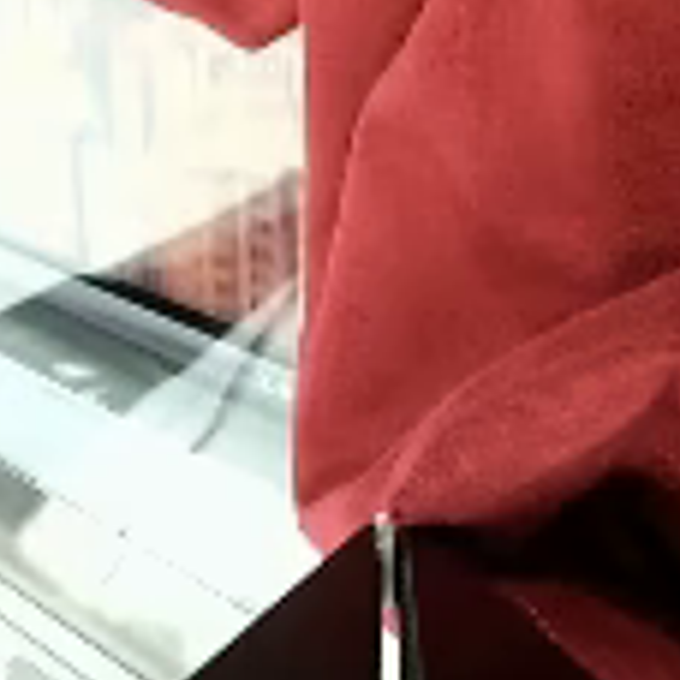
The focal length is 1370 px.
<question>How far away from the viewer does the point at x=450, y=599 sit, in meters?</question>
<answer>0.166 m</answer>
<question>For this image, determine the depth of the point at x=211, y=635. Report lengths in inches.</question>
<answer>17.2 in</answer>
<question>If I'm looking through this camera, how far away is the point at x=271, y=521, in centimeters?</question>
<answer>39.8 cm</answer>
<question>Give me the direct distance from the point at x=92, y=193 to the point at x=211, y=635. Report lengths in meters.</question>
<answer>0.145 m</answer>
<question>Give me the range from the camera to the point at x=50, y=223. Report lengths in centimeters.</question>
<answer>45.1 cm</answer>
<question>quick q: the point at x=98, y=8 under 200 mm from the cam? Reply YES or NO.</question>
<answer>NO</answer>
